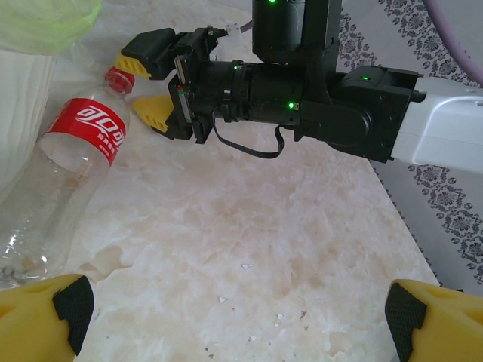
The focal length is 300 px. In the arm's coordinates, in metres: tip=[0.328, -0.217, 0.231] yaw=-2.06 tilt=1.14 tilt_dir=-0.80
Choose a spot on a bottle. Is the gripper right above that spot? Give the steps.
Bottle: pixel (72, 156)
Where the gripper would land: (91, 344)
Gap right in the image ~ -0.063 m
Gap up in the image ~ 0.146 m
Image right, in the arm's axes = (cos(yaw), sin(yaw)) = (cos(-2.06), sin(-2.06)) = (-0.470, -0.883)
Image up, in the arm's axes = (-sin(yaw), cos(yaw)) = (0.883, -0.470)
Move = gap right * image right + gap up * image up = -0.063 * (-0.470, -0.883) + 0.146 * (0.883, -0.470) = (0.159, -0.013) m
Goal = tip + move = (0.328, -0.217) + (0.159, -0.013) = (0.487, -0.230) m
Distance to move = sqrt(0.159**2 + (-0.013)**2) = 0.160 m
Lined up (within 0.02 m)? 0.160 >= 0.02, so no
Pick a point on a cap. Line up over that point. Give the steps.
Cap: pixel (121, 81)
Where the gripper would land: (91, 344)
Gap right in the image ~ -0.046 m (as if seen from straight overhead; perspective puts the point's pixel right of the landing spot)
Gap up in the image ~ 0.259 m
Image right, in the arm's axes = (cos(yaw), sin(yaw)) = (cos(-2.06), sin(-2.06)) = (-0.470, -0.883)
Image up, in the arm's axes = (-sin(yaw), cos(yaw)) = (0.883, -0.470)
Move = gap right * image right + gap up * image up = -0.046 * (-0.470, -0.883) + 0.259 * (0.883, -0.470) = (0.250, -0.081) m
Goal = tip + move = (0.328, -0.217) + (0.250, -0.081) = (0.578, -0.298) m
Distance to move = sqrt(0.250**2 + (-0.081)**2) = 0.263 m
Lined up to begin with (within 0.02 m)? 0.263 >= 0.02, so no
